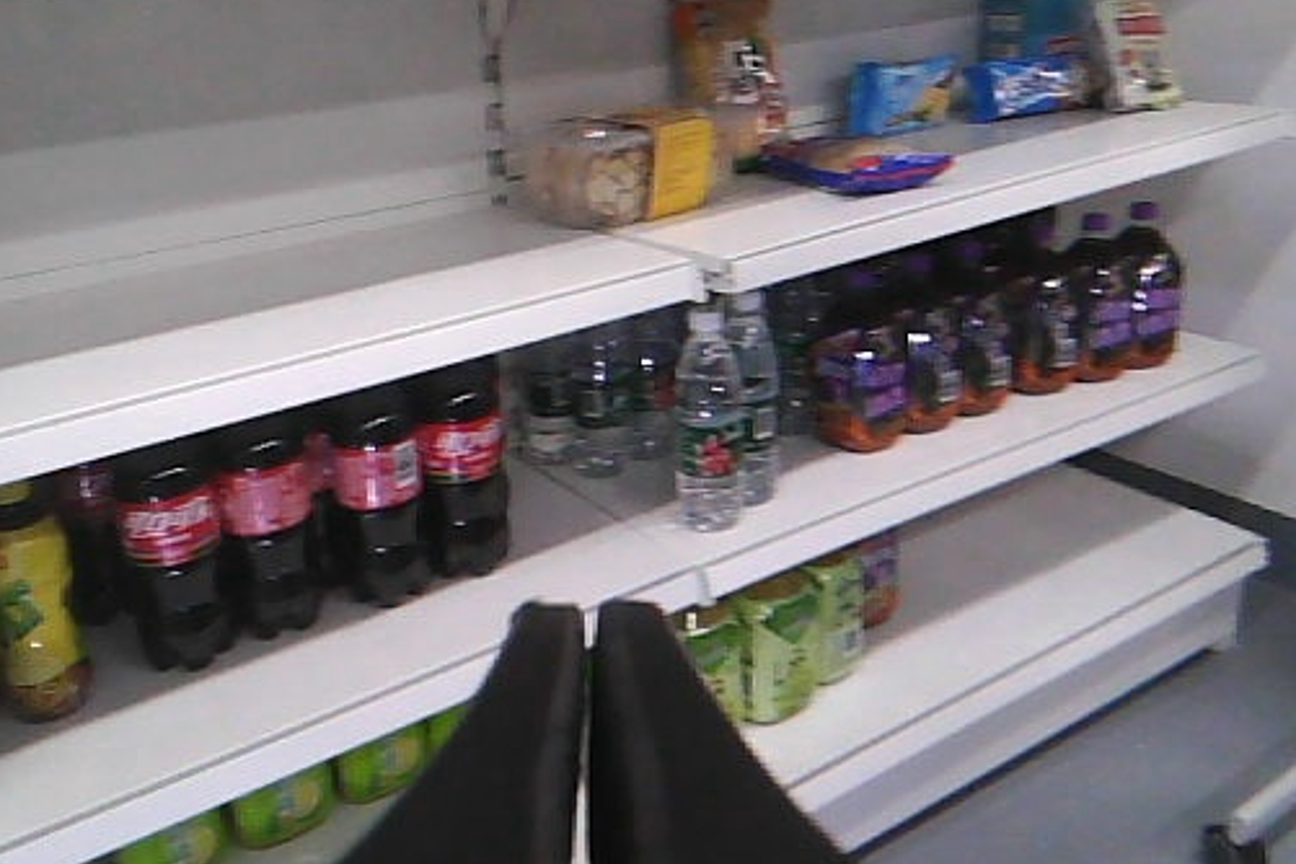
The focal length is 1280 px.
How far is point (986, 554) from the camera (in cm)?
168.4
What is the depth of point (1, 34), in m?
1.061
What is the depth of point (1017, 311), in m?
1.483
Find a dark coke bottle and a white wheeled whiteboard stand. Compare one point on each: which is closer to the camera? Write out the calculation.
Dark coke bottle: at (456, 402), depth ≈ 113.7 cm
White wheeled whiteboard stand: at (1232, 844), depth ≈ 134.1 cm
Comparison: 113.7 < 134.1
Closer: dark coke bottle
